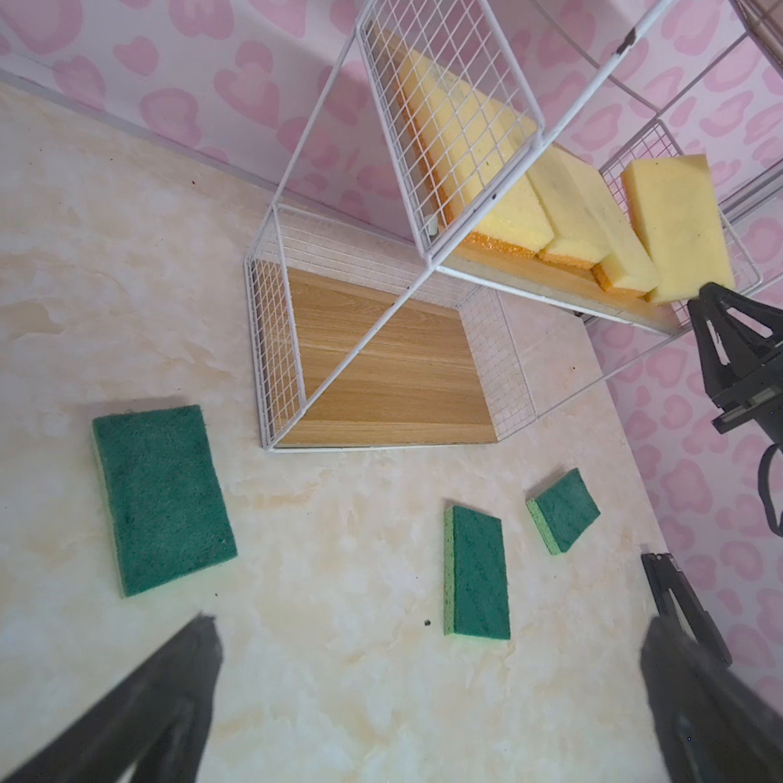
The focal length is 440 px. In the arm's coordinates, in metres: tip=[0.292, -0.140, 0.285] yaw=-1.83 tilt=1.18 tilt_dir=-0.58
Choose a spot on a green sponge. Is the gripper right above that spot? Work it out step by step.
Green sponge: at (171, 523)
Where the gripper would land: (156, 695)
Error right in the image ≈ -0.023 m (measured in the arm's xy plane; from this camera angle, the point appears right of the landing spot)
Error up in the image ≈ 0.092 m
Image right, in the arm's axes = (cos(yaw), sin(yaw)) = (cos(-1.83), sin(-1.83)) = (-0.256, -0.967)
Image up, in the arm's axes = (-sin(yaw), cos(yaw)) = (0.967, -0.256)
Move = error right × image right + error up × image up = -0.023 × (-0.256, -0.967) + 0.092 × (0.967, -0.256) = (0.095, -0.001) m
Target = tip + move = (0.292, -0.140) + (0.095, -0.001) = (0.387, -0.141) m
Distance to move = √(0.095² + (-0.001)²) = 0.095 m
Lined up (within 0.02 m)? 0.095 ≥ 0.02, so no
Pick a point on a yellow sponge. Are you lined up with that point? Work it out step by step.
Yellow sponge: at (671, 197)
Where the gripper would land: (156, 695)
Error right in the image ≈ 0.240 m
Error up in the image ≈ 0.327 m
Image right, in the arm's axes = (cos(yaw), sin(yaw)) = (cos(-1.83), sin(-1.83)) = (-0.256, -0.967)
Image up, in the arm's axes = (-sin(yaw), cos(yaw)) = (0.967, -0.256)
Move = error right × image right + error up × image up = 0.240 × (-0.256, -0.967) + 0.327 × (0.967, -0.256) = (0.255, -0.316) m
Target = tip + move = (0.292, -0.140) + (0.255, -0.316) = (0.547, -0.456) m
Distance to move = √(0.255² + (-0.316)²) = 0.406 m
Lined up (within 0.02 m)? 0.406 ≥ 0.02, so no
